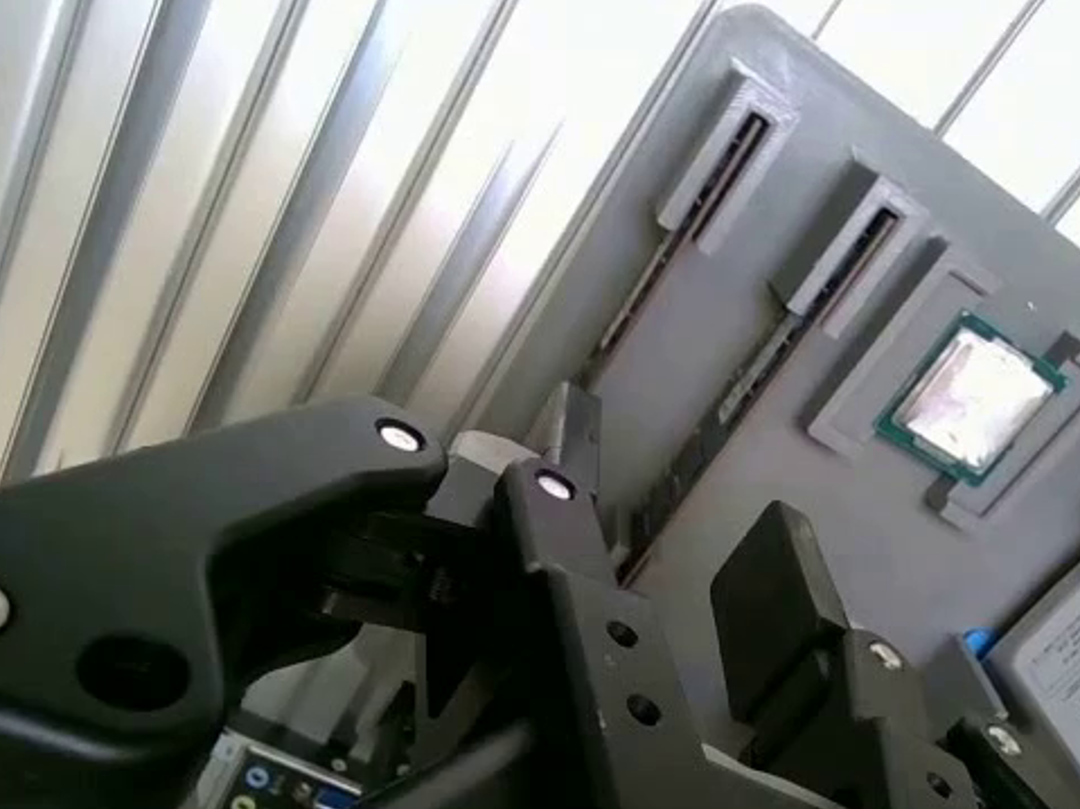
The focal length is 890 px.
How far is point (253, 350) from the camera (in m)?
0.24
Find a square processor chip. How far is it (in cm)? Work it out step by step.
Pixel: (981, 388)
Edges: (926, 460), (1013, 348)
Span in the image = √((1013 − 926)² + (460 − 348)²) = 142 px
Physical span ≈ 3.6 cm
Depth = focal length × physical span / span in the image = 890 × 3.6 / 142 = 22.6 cm
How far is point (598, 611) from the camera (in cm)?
9.0
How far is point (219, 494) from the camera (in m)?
0.08
